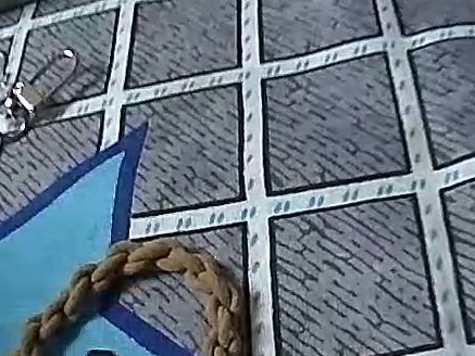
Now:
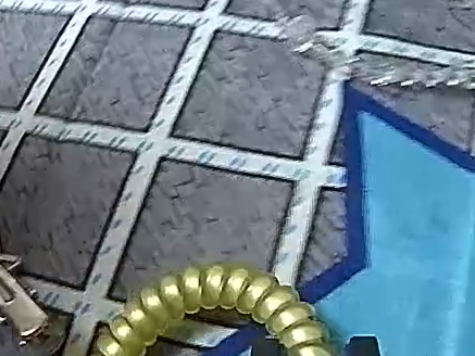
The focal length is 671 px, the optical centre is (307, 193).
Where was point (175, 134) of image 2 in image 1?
out of view
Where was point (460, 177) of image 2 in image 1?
out of view
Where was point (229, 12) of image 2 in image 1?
out of view
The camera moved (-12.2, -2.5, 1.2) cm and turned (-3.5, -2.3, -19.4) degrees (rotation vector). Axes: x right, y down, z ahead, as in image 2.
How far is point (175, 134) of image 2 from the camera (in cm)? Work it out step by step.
Match in image 1: out of view, so can't triangulate
Depth ≈ 16.4 cm
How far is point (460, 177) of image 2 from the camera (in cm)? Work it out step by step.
Match in image 1: out of view, so can't triangulate
Depth ≈ 15.6 cm
